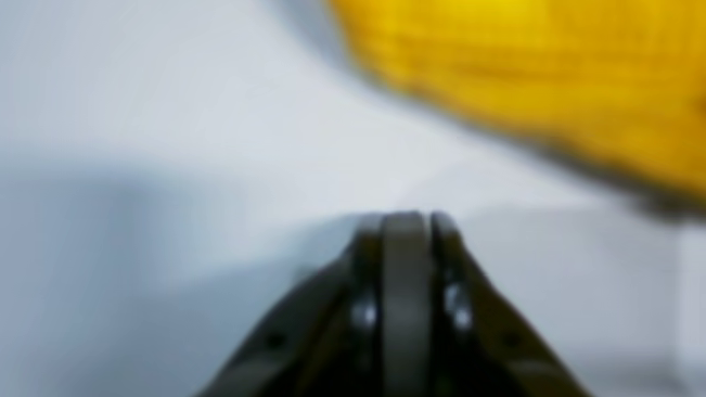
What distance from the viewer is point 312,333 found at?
0.084 m

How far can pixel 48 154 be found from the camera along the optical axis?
0.452 ft

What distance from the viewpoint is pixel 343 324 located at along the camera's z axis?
0.291 ft

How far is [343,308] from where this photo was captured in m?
0.091

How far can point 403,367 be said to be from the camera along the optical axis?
0.091 m
